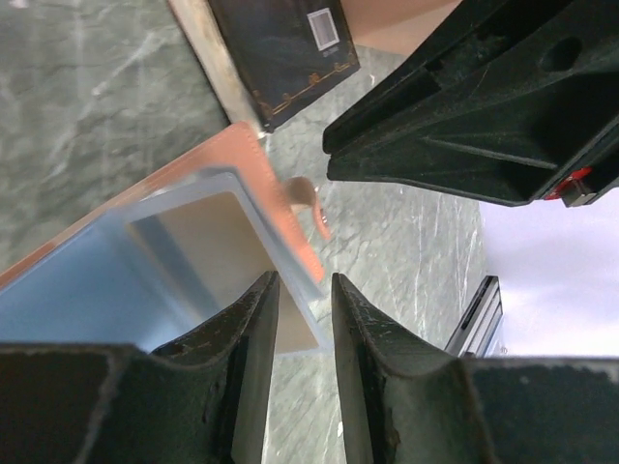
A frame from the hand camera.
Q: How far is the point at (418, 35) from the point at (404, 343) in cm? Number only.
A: 30
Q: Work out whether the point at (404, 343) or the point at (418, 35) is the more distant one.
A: point at (418, 35)
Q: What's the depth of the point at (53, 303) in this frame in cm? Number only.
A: 13
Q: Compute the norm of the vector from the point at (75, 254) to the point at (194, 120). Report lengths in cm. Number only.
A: 9
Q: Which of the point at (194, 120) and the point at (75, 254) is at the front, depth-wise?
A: point at (75, 254)
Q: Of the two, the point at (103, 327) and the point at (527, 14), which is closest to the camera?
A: point at (527, 14)
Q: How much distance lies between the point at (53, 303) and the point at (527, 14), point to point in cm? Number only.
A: 18
